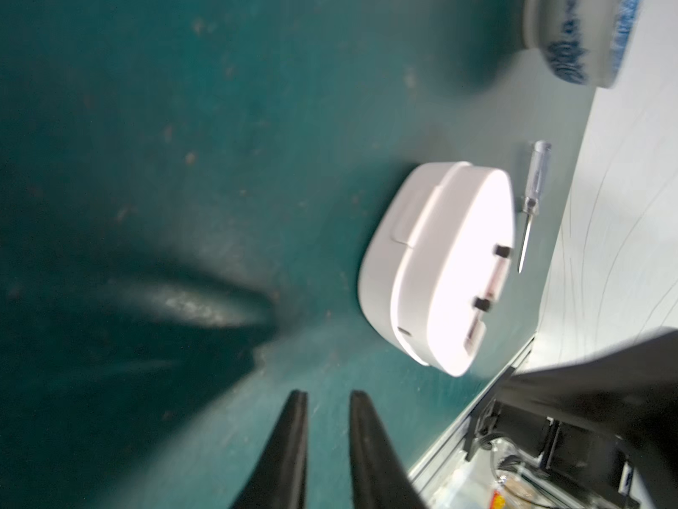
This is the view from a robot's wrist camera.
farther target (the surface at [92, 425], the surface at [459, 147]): surface at [459, 147]
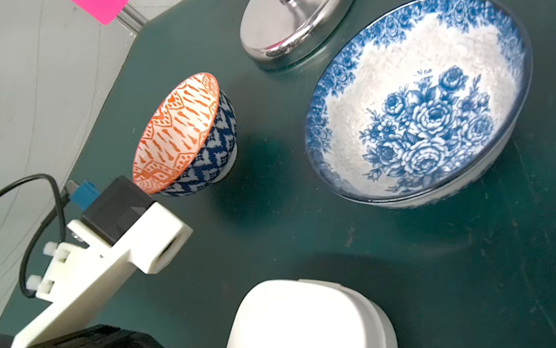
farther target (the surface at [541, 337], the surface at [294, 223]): surface at [294, 223]
